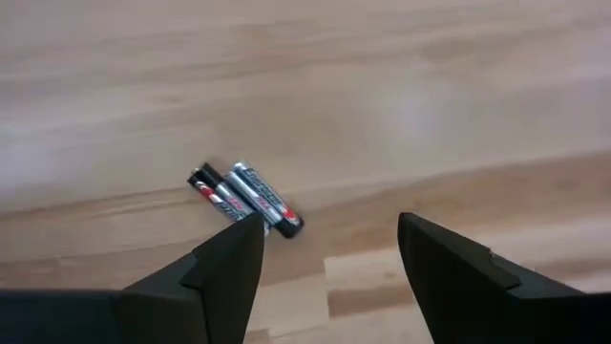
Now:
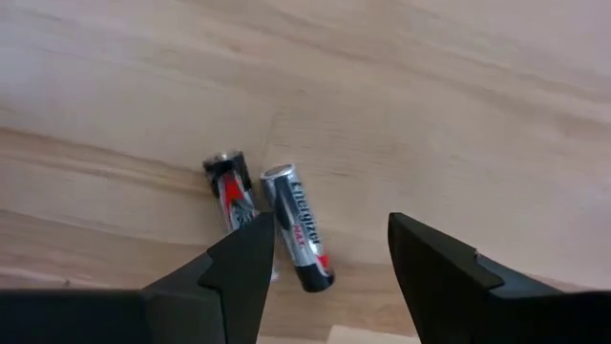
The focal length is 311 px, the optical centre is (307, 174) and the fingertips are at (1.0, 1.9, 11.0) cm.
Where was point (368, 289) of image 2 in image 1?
[335, 223]
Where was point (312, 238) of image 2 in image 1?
[274, 201]
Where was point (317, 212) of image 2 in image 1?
[275, 183]
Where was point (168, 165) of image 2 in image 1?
[169, 190]
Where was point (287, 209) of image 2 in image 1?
[248, 188]
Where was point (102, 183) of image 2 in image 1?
[131, 217]
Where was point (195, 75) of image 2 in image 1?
[158, 127]
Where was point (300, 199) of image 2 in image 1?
[254, 178]
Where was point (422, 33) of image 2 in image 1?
[286, 38]
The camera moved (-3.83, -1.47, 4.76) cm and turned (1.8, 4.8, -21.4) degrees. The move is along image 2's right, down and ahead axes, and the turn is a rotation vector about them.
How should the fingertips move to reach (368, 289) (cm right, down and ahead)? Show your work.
In image 1: (335, 223)
Lens distortion: small
Without the rotation = (335, 223) rotated by (-1.8, -4.8, 21.4) degrees = (288, 235)
Shift in x = 288 − 368 = -80 px
Pixels from centre = 288 − 307 = -19 px
Depth = (focal length × move right − pixels from centre × move ahead) ÷ shift = (311 × (-3.83) − (-19) × 4.76) ÷ (-80) = (-1191.13 − (-90.44)) ÷ (-80) = -1100.69 ÷ (-80) = 13.8 cm
Right of the camera = (x − centre x) × depth ÷ focal length = (368 − 307) × 13.8 ÷ 311 = 2.7 cm
Down from the camera = (y − centre y) × depth ÷ focal length = (289 − 174) × 13.8 ÷ 311 = 5.1 cm
From the fingertips = (right, down, depth) − fingertips = (2.7, 5.1, 13.8) − (1.0, 1.9, 11.0) = (1.7, 3.2, 2.8) cm
Would the fingertips close on that exact spot? no
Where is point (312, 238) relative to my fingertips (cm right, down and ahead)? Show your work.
In image 1: (274, 201)
Lens distortion: small
Without the rotation = (274, 201) rotated by (-1.8, -4.8, 21.4) degrees = (238, 192)
Shift in x = 238 − 312 = -74 px
Pixels from centre = 238 − 307 = -69 px
Depth = (focal length × move right − pixels from centre × move ahead) ÷ shift = (311 × (-3.83) − (-69) × 4.76) ÷ (-74) = (-1191.13 − (-328.44)) ÷ (-74) = -862.69 ÷ (-74) = 11.7 cm
Right of the camera = (x − centre x) × depth ÷ focal length = (312 − 307) × 11.7 ÷ 311 = 0.2 cm
Down from the camera = (y − centre y) × depth ÷ focal length = (238 − 174) × 11.7 ÷ 311 = 2.4 cm
From the fingertips = (right, down, depth) − fingertips = (0.2, 2.4, 11.7) − (1.0, 1.9, 11.0) = (-0.8, 0.5, 0.7) cm
Would the fingertips close on that exact spot? yes
